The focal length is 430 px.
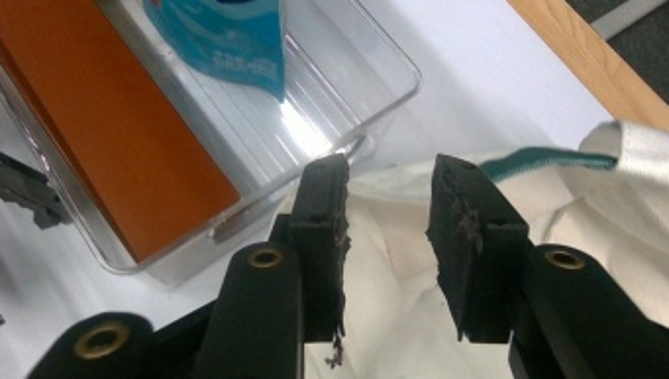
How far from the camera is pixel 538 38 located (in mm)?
332

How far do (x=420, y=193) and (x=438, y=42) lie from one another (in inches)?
7.08

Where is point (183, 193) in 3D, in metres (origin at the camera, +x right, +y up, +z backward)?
(-0.063, -0.001, -0.179)

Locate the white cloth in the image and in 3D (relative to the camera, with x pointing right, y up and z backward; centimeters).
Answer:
[620,262], at (16.2, -4.1, -23.7)

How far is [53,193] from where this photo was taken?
0.190 meters

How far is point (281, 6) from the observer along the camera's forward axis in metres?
0.193

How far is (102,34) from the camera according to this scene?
0.644 ft

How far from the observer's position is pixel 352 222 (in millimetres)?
197

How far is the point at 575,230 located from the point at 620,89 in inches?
7.62

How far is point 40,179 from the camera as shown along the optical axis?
188 mm

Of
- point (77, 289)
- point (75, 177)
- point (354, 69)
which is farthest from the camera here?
point (354, 69)

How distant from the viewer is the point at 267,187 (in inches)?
6.76

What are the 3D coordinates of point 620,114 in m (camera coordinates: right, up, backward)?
(0.239, 0.062, -0.345)

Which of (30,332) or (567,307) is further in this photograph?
(30,332)

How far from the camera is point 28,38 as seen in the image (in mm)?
189

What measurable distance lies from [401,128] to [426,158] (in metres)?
0.026

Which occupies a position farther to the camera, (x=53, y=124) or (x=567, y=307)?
(x=53, y=124)

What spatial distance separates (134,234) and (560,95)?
0.303 metres
